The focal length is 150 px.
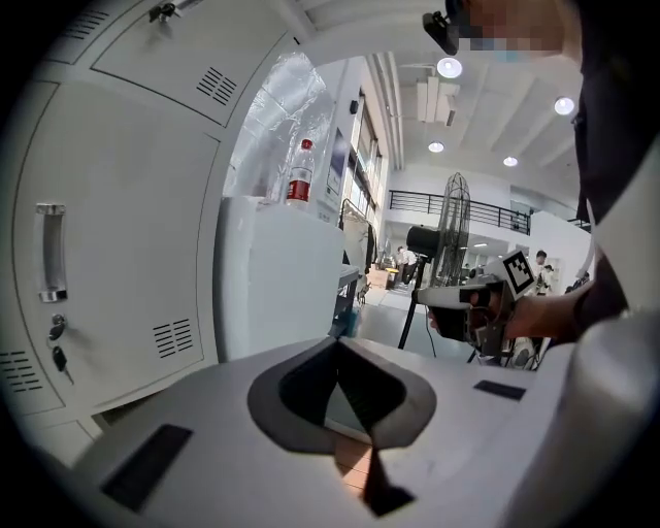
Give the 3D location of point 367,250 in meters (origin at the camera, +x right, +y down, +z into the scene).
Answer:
(0.507, -0.190, 2.225)

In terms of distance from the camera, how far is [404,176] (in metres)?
4.610

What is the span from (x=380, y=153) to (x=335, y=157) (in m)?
3.956

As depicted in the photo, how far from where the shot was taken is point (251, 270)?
0.880ft

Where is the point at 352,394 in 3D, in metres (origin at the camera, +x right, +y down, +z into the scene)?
(0.013, 0.088, 0.086)

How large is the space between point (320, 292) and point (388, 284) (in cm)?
375.3

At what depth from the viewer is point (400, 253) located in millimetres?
4538

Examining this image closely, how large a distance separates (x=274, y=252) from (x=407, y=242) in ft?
2.521

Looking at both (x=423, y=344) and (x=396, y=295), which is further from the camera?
(x=396, y=295)

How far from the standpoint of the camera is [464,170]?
368.8 cm

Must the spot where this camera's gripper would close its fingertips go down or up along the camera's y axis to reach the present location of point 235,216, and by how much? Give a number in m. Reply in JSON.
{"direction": "up", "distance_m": 0.143}

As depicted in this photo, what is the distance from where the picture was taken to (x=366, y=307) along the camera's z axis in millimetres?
2663

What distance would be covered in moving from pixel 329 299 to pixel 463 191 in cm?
73.9

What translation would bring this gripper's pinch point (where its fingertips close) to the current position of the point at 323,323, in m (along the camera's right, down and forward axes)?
(-0.049, 0.211, 0.545)

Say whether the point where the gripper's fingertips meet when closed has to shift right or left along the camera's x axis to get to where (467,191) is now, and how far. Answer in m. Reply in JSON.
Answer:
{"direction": "right", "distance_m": 0.553}

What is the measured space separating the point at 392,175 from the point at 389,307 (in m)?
4.473

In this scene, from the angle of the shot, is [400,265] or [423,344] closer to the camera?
[423,344]

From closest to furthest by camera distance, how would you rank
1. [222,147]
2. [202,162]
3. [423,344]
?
[202,162], [222,147], [423,344]

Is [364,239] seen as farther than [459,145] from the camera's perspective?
No

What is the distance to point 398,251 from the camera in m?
4.660

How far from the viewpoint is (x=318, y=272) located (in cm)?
51.8

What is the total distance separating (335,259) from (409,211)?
196.15 inches

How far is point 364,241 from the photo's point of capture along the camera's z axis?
2153 mm

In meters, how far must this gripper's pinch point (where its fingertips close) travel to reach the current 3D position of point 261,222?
0.246

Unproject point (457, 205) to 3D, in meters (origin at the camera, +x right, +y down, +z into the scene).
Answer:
(0.517, -0.239, 0.525)

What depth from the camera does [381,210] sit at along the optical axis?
4.507 m

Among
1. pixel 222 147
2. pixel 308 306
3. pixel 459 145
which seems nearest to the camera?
pixel 222 147
